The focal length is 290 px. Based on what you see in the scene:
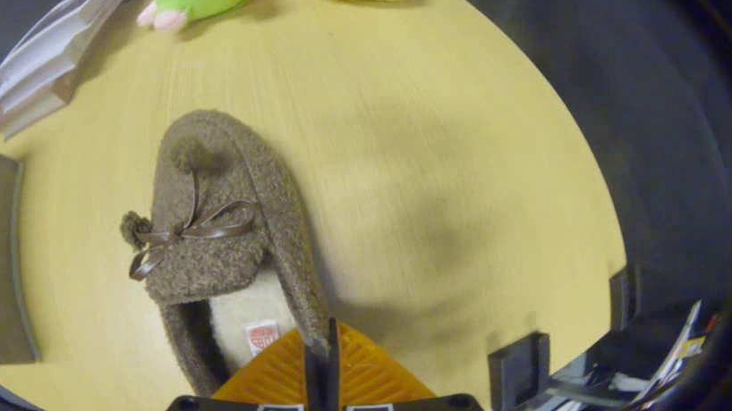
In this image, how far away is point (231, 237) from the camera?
0.403ft

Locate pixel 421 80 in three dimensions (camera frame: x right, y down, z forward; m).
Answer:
(0.058, -0.141, 0.263)

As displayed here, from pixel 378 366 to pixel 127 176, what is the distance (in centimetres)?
26.1

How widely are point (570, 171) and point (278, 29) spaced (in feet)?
1.205

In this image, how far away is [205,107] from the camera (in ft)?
0.750

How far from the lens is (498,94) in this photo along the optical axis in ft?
0.895

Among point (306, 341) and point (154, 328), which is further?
point (154, 328)

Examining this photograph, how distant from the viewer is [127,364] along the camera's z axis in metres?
0.144

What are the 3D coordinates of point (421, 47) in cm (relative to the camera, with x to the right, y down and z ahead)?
(6.9, -20.4, 28.4)

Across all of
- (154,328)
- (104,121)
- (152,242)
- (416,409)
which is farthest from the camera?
(104,121)

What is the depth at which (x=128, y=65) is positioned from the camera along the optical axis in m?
0.239

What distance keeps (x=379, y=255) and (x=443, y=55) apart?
0.850 ft

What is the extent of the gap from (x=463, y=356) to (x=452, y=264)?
8.1 cm

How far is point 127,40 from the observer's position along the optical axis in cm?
25.5

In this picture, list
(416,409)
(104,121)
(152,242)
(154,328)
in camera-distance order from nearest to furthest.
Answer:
(416,409)
(152,242)
(154,328)
(104,121)

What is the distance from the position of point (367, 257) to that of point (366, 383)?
11.8cm

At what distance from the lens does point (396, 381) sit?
88mm

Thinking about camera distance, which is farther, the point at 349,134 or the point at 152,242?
the point at 349,134

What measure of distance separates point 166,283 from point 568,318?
0.300 m

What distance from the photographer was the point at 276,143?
0.729 ft

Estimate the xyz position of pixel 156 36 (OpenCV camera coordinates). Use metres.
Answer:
(-0.278, -0.280, 0.261)

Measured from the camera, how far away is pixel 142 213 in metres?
0.191

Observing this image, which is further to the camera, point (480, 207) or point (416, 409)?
point (480, 207)
